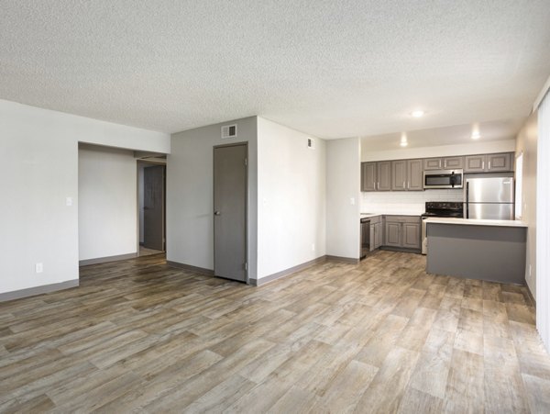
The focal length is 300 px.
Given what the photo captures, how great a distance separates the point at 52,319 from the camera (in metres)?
3.18

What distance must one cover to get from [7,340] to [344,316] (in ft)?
10.6

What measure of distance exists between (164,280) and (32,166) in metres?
2.35

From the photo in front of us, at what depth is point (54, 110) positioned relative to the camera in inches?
162

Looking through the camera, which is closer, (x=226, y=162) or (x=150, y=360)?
(x=150, y=360)

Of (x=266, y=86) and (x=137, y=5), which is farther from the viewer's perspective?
(x=266, y=86)

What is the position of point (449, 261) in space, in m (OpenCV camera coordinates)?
(2.91, 0.90, 5.03)

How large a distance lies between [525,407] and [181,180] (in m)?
5.16

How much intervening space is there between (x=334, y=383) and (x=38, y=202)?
4240 millimetres

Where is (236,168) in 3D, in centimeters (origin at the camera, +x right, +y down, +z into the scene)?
(-60, -59, 462)

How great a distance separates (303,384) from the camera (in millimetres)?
2072

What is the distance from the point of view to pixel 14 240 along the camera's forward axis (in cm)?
381

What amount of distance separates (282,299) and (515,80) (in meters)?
3.41

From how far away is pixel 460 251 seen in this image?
494cm

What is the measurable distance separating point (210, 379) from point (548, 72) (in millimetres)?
3874

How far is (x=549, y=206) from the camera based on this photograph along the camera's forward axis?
268 cm

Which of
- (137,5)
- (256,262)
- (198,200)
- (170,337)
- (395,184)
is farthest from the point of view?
(395,184)

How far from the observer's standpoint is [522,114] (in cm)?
414

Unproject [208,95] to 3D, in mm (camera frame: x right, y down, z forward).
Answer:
(-767, -1280, 3484)

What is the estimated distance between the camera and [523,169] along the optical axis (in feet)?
15.4

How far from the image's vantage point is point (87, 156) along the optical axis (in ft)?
19.1

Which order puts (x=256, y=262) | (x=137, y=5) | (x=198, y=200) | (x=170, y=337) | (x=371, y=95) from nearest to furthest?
(x=137, y=5) → (x=170, y=337) → (x=371, y=95) → (x=256, y=262) → (x=198, y=200)

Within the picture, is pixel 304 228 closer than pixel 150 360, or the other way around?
pixel 150 360
